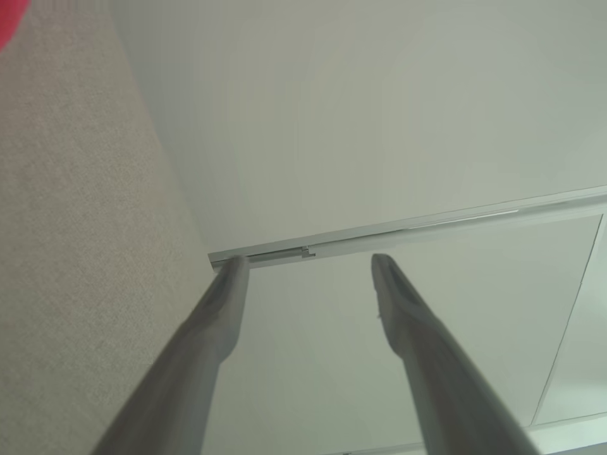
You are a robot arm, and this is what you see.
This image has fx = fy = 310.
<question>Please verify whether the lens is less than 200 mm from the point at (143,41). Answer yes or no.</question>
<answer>no</answer>
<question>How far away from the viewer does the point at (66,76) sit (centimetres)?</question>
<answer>That's 21.2 cm.</answer>
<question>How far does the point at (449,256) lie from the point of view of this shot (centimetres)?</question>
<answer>Somewhere near 76.2 cm.</answer>
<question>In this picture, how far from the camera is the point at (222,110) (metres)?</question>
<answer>Somewhere near 0.583 m.</answer>
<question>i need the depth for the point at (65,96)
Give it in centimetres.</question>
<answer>Approximately 20.7 cm.</answer>
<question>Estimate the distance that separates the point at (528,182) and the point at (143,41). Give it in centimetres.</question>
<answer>I get 81.0 cm.</answer>
